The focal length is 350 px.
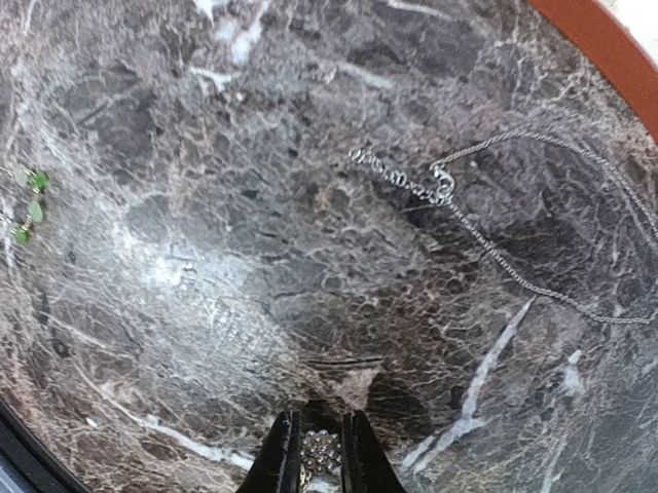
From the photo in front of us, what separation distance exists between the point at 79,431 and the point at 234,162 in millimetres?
128

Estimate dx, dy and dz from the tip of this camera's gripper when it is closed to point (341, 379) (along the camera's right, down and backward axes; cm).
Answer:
(0.6, -1.1, -0.9)

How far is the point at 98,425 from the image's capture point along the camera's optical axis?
11.0 centimetres

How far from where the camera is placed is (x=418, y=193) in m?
0.10

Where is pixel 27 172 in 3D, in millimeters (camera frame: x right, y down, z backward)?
(-117, -30, -106)

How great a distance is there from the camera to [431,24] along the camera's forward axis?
0.316 feet

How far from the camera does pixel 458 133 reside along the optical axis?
98 millimetres

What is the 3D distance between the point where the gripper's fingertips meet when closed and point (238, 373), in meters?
0.03

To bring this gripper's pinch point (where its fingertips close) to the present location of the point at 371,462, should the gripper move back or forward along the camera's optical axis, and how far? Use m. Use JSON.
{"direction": "back", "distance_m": 0.028}

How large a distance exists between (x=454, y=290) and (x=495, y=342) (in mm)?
23

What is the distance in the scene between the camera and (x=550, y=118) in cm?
9.5

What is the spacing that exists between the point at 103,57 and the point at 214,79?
53 mm

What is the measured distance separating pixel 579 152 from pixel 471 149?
0.140 ft

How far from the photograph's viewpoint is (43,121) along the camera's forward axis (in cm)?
10.7

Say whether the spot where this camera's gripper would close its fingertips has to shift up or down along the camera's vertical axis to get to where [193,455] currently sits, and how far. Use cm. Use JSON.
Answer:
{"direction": "down", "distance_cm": 2.4}

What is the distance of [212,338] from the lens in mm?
105

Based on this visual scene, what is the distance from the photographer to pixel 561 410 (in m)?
0.10

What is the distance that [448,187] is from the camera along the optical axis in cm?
9.8

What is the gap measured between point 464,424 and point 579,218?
0.260 ft

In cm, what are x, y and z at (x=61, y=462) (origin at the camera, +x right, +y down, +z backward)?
(-12.1, 10.1, -11.3)

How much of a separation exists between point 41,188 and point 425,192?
0.14 meters

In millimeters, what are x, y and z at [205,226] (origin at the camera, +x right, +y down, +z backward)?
(-35, -6, -104)
